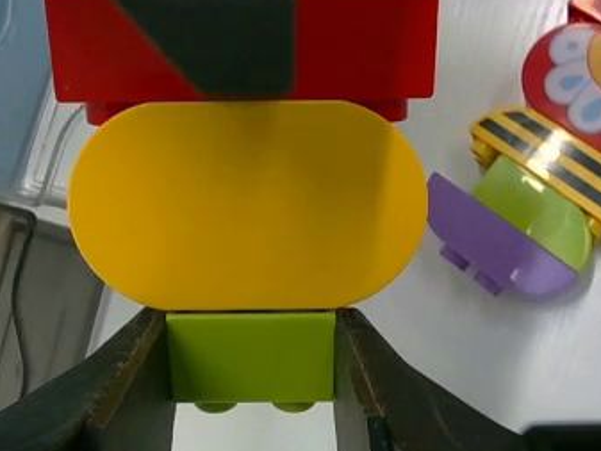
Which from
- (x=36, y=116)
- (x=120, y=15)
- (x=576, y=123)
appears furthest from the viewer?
(x=36, y=116)

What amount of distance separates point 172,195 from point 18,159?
282 millimetres

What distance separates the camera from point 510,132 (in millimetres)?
255

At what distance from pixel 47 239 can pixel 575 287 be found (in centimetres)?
21.5

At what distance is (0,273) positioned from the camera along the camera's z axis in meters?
0.366

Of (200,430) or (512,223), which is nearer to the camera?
(512,223)

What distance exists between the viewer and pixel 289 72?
8.8cm

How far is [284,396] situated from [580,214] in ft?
0.497

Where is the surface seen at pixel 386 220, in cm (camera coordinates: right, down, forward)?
(1.5, -0.1, 12.2)

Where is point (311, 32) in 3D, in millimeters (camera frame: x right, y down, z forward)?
(2, -31, 113)

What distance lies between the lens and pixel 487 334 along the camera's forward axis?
27.5 centimetres

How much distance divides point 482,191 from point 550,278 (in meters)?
0.039

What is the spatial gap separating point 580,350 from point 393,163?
0.585ft

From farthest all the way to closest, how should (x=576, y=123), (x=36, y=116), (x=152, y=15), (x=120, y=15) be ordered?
(x=36, y=116)
(x=576, y=123)
(x=120, y=15)
(x=152, y=15)

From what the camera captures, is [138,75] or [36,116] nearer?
[138,75]

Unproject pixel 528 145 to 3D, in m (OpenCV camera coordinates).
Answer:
(0.082, -0.029, 0.252)

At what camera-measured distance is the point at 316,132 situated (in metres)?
0.117

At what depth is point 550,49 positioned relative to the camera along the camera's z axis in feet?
0.836

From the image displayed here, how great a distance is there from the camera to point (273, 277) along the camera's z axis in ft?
0.409

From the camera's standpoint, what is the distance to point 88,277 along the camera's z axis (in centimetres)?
33.3

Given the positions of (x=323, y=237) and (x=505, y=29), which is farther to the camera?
(x=505, y=29)

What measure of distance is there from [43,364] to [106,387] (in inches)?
9.32

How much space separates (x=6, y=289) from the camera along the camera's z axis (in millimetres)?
363
